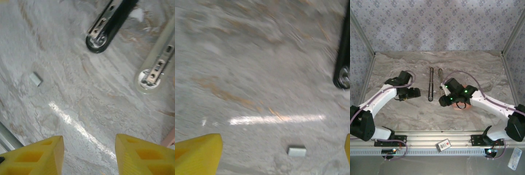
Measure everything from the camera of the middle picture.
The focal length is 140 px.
If the hand keeps moving straight where it points, how far until the fingertips are level with the black bar at [348, 43]?

11.5 centimetres.

The black bar at [348, 43] — left of the gripper or not? Reply YES or NO.

NO.

Say whether I should move up or down, in my camera's view, to point at the black bar at [348, 43].

Up.

